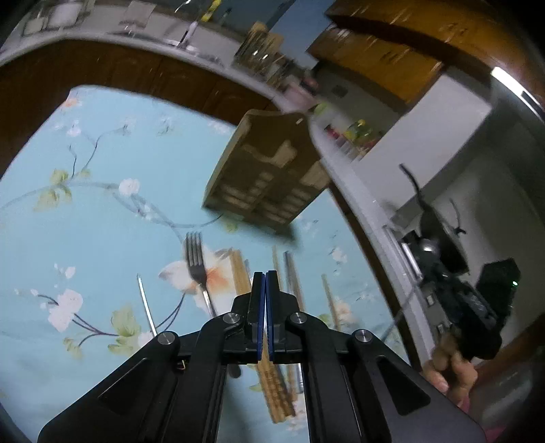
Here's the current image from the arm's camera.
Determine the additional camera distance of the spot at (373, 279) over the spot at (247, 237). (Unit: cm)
16.0
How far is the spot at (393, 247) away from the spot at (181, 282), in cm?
62.9
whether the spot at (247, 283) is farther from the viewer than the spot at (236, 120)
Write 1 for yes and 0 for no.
0
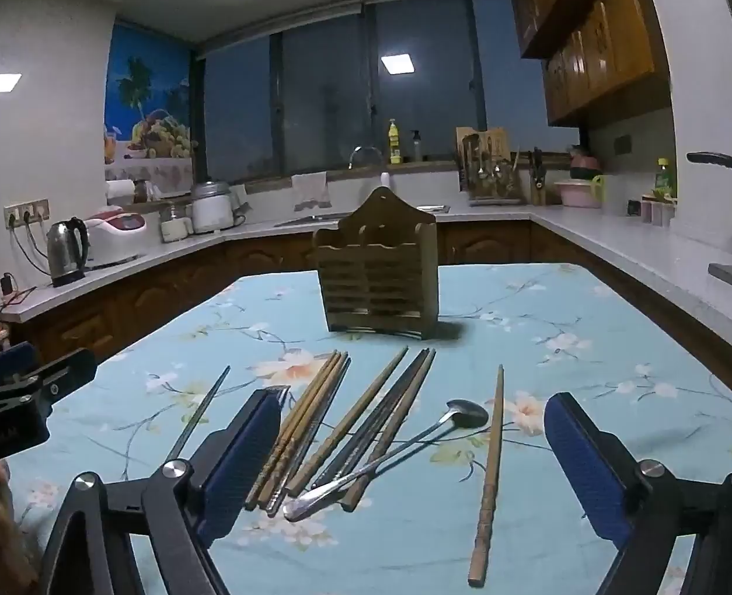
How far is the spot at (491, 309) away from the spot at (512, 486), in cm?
33.3
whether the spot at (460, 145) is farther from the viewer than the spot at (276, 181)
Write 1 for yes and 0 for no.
0
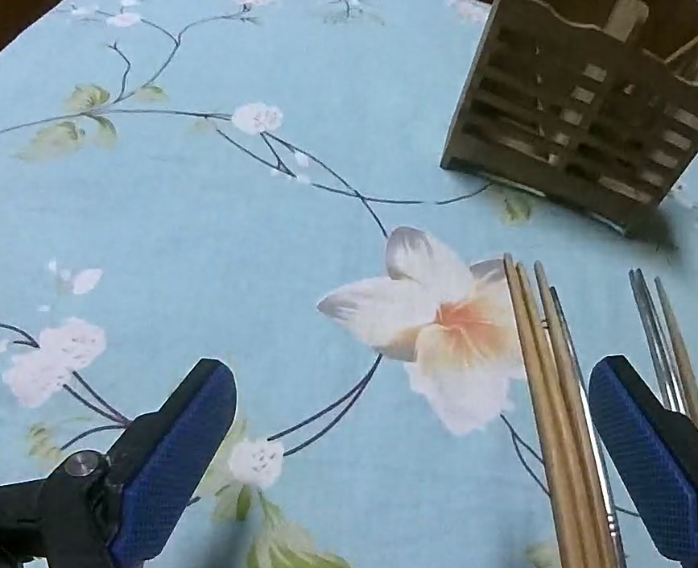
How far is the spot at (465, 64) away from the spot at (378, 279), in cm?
26.0
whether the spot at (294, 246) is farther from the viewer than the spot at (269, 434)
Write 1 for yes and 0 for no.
1
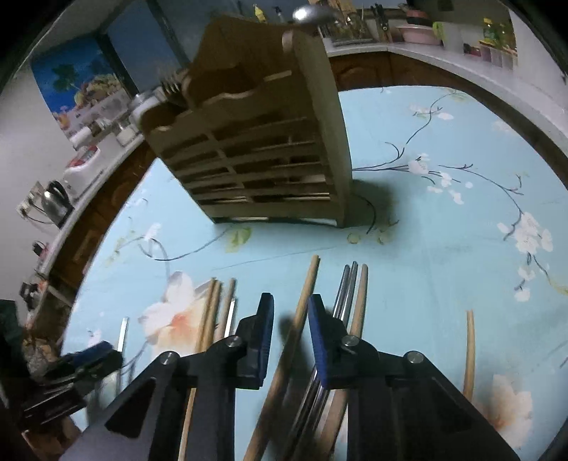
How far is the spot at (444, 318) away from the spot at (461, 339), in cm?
1.8
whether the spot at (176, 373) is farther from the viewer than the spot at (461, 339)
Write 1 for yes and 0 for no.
0
